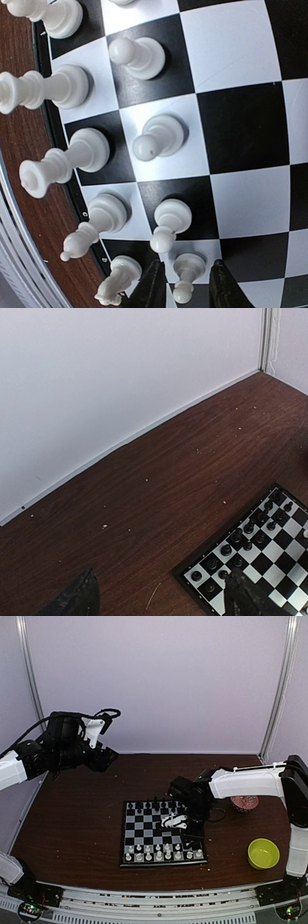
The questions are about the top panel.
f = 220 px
How far apart sideways are the gripper tips and the board seen at (244,128), and in what direction? Right: 20 mm
How far should the end effector advance along its axis to be level with the board seen at (244,128)? About 11 mm
Do the fingers need to come up or go down in the wrist cam's view to aim at the board seen at (244,128)? Up
